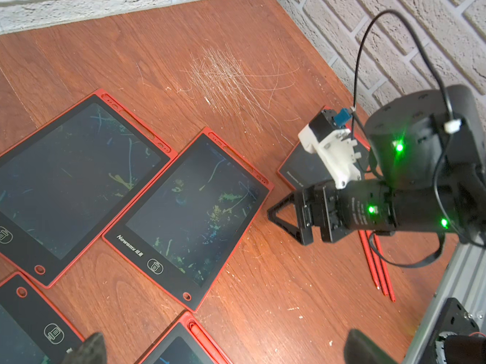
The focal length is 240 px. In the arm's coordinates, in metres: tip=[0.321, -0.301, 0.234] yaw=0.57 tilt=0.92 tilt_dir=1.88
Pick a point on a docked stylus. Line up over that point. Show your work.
Docked stylus: at (220, 362)
Going straight down, the gripper lands at: (169, 321)
Offset right in the picture ≈ 0.064 m
Offset up in the picture ≈ -0.041 m
Picture right, in the arm's axes = (cos(yaw), sin(yaw)) = (cos(0.57), sin(0.57)) = (0.842, 0.540)
Picture up, in the arm's axes = (-sin(yaw), cos(yaw)) = (-0.540, 0.842)
Move = offset right * picture right + offset up * picture up = 0.064 * (0.842, 0.540) + (-0.041) * (-0.540, 0.842) = (0.076, 0.000) m
Goal = tip + move = (0.321, -0.301) + (0.076, 0.000) = (0.397, -0.301) m
Length of the move = sqrt(0.076^2 + 0.000^2) = 0.076 m
Lined up before the move (within 0.02 m)? 0.076 >= 0.02, so no
